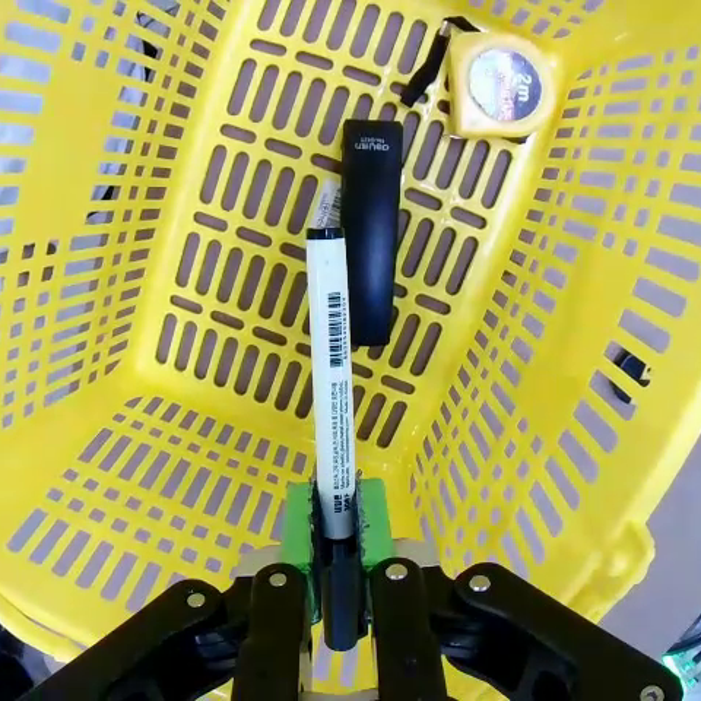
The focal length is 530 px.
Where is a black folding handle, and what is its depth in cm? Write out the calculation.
Position in the image: (370, 234)
Edge pixels: (365, 347), (374, 121)
Size in pixels = sqrt((374 - 365)^2 + (347 - 121)^2) = 226 px
Actual size ≈ 11.0 cm
Distance = focal length * actual size / size in pixels = 530 * 11.0 / 226 = 25.8 cm
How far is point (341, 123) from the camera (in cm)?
27.1
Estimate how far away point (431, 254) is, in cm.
28.9
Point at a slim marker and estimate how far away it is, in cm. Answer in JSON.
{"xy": [330, 380], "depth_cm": 13.0}
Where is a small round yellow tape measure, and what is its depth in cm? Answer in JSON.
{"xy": [504, 85], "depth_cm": 23.3}
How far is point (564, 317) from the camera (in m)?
0.198
